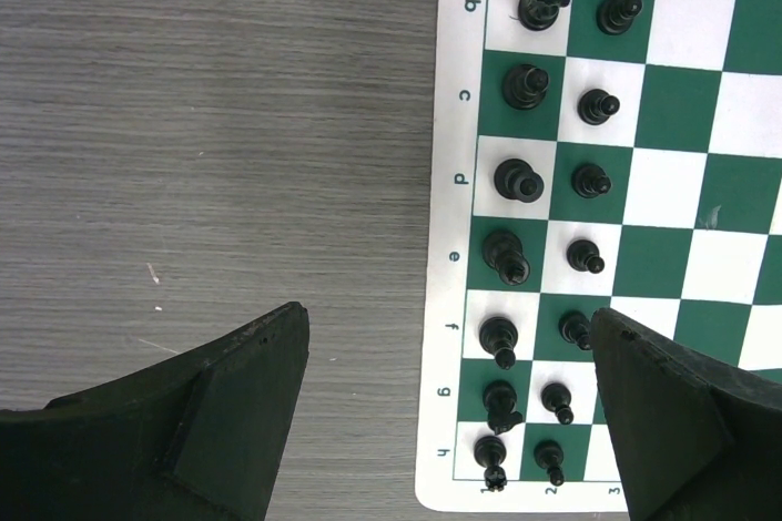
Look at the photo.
Input: Forward distance along the tool axis, fingertips to the board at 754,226? No need to be exact. Answer in a sentence.
Output: The forward offset of the board from the gripper's fingertips along the gripper's axis is 8 cm.
Input: Forward distance along the tool axis, fingertips to the black chessmen at 617,11? No need to be exact. Answer in a sentence.
Output: The forward offset of the black chessmen at 617,11 from the gripper's fingertips along the gripper's axis is 12 cm.
Input: Which way is the black chessmen at 617,11 from the gripper, left or right? Answer in a sentence.
Output: In this image, the black chessmen at 617,11 sits on the gripper's right.
Input: On which side, left or right, of the fingers is the board? Answer in a sentence.
Output: To center on the board, the arm must translate right.
